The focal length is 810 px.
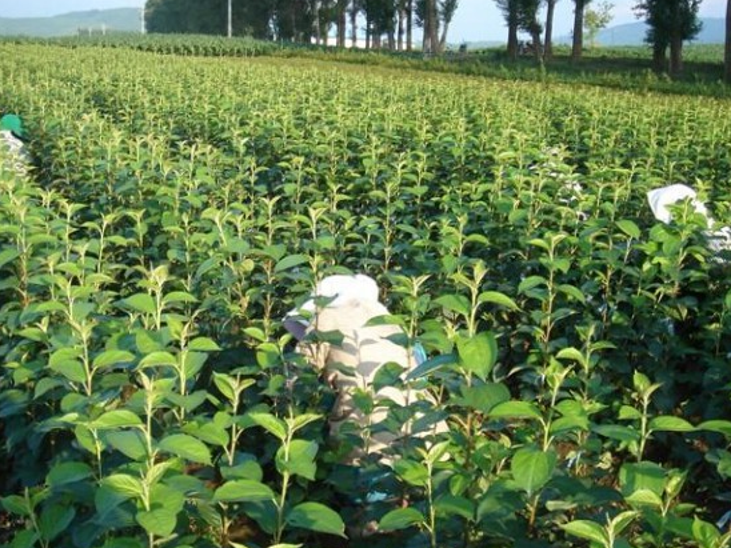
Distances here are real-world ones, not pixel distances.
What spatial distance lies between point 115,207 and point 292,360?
3.80 m

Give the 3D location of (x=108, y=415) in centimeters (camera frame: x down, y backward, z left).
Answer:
(35, -202, 64)

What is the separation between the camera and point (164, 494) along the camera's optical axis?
1829mm

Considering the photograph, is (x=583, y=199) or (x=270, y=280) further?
(x=583, y=199)

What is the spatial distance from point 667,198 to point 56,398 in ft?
13.5

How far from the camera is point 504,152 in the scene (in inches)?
249

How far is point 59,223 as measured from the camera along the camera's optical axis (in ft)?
13.8

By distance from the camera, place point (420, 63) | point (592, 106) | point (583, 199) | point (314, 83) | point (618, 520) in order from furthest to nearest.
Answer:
point (420, 63), point (314, 83), point (592, 106), point (583, 199), point (618, 520)

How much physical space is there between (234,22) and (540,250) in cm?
7909

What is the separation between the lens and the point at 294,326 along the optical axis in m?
3.55

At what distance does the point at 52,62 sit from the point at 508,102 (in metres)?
13.9

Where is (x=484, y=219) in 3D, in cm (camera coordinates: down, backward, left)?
(-38, -559, -83)

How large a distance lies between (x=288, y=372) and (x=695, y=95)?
1861 cm

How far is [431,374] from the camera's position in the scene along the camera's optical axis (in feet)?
8.03

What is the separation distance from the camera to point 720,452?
2347 millimetres

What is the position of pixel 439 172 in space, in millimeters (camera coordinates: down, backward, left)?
(-911, -7269, -666)

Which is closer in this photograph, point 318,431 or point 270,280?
point 318,431

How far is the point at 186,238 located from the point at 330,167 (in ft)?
9.06

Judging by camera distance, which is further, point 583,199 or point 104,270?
point 583,199

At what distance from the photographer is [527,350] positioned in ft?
14.7

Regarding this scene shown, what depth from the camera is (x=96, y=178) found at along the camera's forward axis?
6.54 m

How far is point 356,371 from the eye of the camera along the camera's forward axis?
3.36 m

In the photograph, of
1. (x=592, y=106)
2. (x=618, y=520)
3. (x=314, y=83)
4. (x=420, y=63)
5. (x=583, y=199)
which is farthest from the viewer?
(x=420, y=63)
